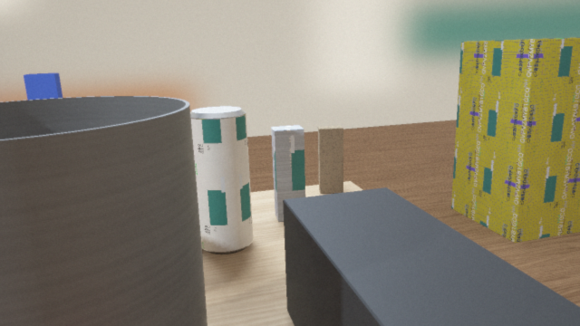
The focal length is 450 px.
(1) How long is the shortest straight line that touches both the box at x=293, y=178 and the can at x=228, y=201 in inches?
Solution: 1.8 inches.
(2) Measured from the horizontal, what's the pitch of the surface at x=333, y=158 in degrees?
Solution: 90°.
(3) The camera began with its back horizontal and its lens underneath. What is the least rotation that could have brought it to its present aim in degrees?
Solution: 76°.
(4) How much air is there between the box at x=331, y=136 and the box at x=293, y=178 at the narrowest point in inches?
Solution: 2.8 inches.
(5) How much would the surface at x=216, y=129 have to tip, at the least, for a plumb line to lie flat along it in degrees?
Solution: 0°.
